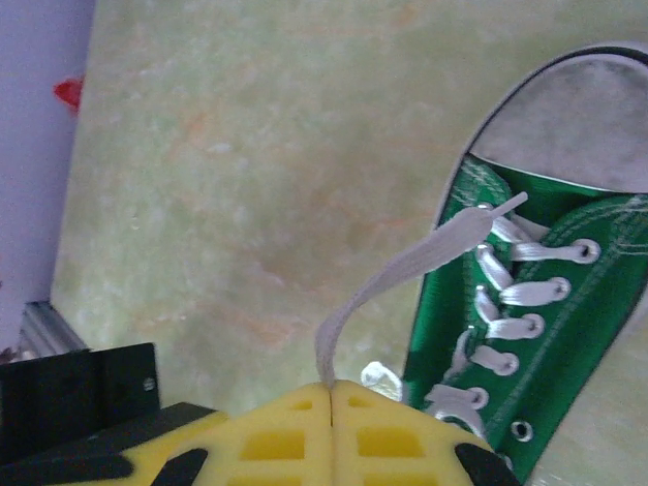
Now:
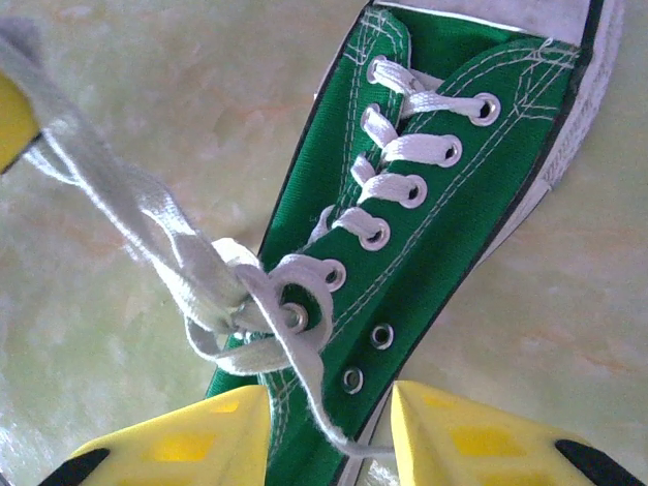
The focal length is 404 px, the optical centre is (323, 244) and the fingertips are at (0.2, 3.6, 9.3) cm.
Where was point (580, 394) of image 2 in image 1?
out of view
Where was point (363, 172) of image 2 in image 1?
[487, 310]
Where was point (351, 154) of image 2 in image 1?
[472, 279]
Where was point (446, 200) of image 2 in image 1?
[562, 323]
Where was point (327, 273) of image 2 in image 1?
[472, 398]
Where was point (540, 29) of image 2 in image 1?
[625, 188]
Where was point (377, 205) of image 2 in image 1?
[504, 343]
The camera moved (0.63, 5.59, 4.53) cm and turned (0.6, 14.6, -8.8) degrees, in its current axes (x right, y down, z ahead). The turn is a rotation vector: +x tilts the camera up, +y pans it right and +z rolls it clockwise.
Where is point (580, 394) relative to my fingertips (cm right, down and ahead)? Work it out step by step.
In image 1: out of view, so can't triangulate
Depth by eye ≈ 13.4 cm
Right of the camera ≈ 8.7 cm
Down from the camera ≈ 5.0 cm
From the fingertips = (right, down, depth) - fingertips = (8.7, 5.0, 13.4) - (0.2, 3.6, 9.3) = (8.5, 1.4, 4.1) cm
If I closed now, would that point be between the fingertips? no
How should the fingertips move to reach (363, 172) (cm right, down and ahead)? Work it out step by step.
In image 1: (487, 310)
Lens distortion: small
Corrected for the turn = (487, 310) rotated by (-0.6, -14.6, 8.8) degrees = (365, 325)
Parallax in y = 325 - 172 = 153 px
Pixels from centre = 325 - 244 = 81 px
Depth = (focal length · move down - pixels from centre · move ahead) / parallax = (404 · 5.59 - 81 · 4.53) / 153 = (2258.36 - 366.93) / 153 = 1891.43 / 153 = 12.4 cm
Right of the camera = (x - centre x) · depth / focal length = (363 - 323) · 12.4 / 404 = 1.2 cm
Down from the camera = (y - centre y) · depth / focal length = (172 - 244) · 12.4 / 404 = -2.2 cm
From the fingertips = (right, down, depth) - fingertips = (1.2, -2.2, 12.4) - (0.2, 3.6, 9.3) = (1.0, -5.8, 3.1) cm
If I closed now, would that point be between the fingertips? no
